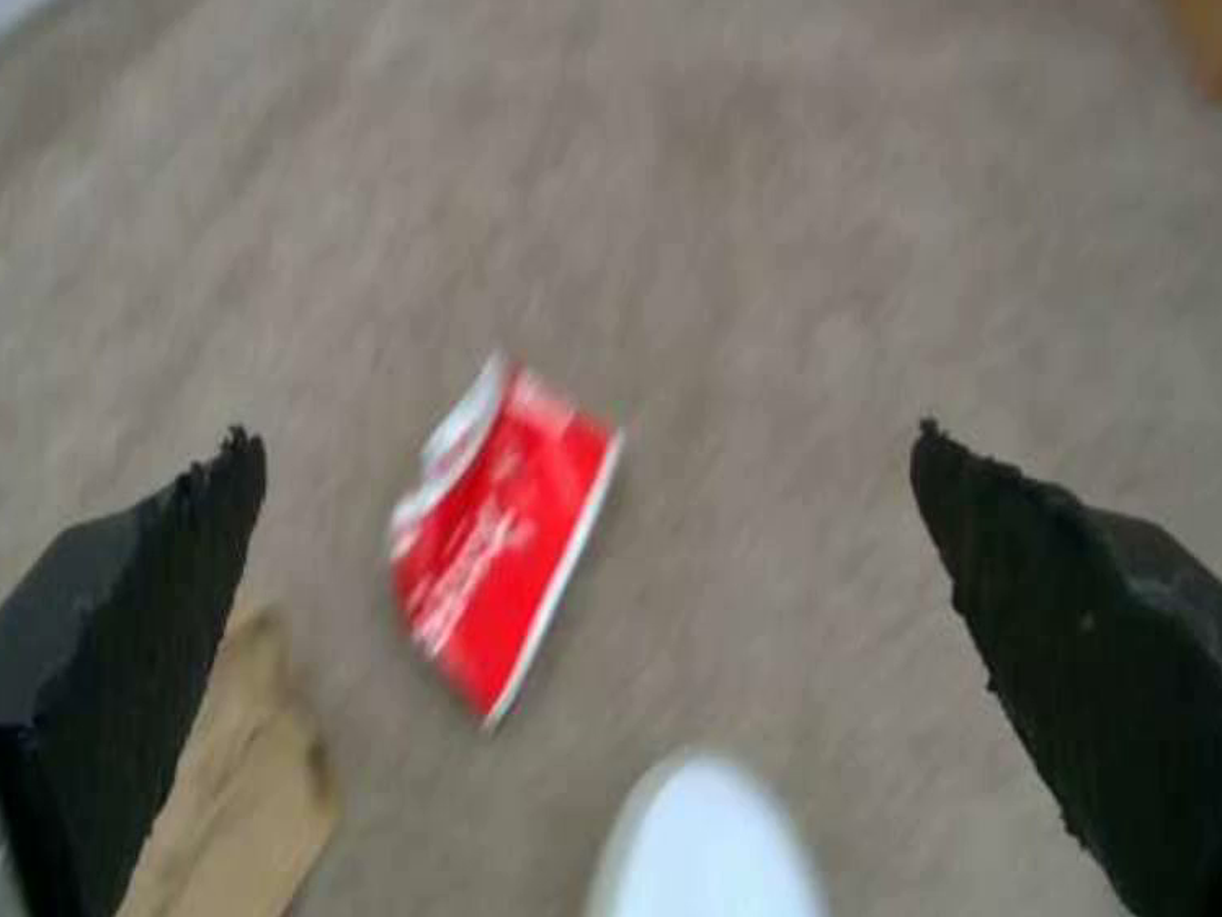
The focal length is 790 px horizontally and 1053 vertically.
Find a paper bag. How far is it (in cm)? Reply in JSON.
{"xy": [208, 840], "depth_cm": 32.6}
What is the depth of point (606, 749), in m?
0.388
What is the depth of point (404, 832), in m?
0.368
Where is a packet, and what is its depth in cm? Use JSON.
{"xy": [502, 541], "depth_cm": 42.0}
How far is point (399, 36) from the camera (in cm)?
80.0
